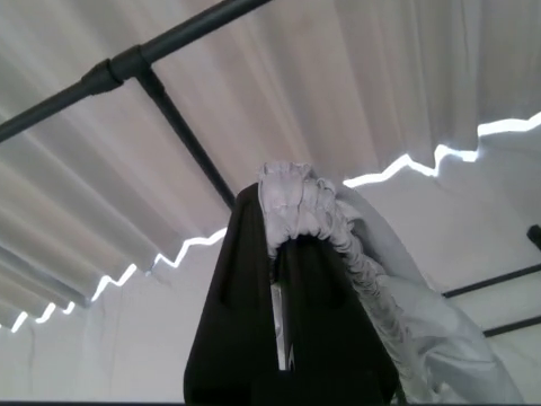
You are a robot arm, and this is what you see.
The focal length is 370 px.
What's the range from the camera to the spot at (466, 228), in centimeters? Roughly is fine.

It's 135 cm away.

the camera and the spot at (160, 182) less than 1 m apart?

No.

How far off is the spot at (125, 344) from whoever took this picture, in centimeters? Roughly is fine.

Estimated at 154 cm.

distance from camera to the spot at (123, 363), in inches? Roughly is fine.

59 in.

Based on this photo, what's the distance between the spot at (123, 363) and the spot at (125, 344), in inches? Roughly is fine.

3 in or so.

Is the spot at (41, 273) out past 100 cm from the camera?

Yes.

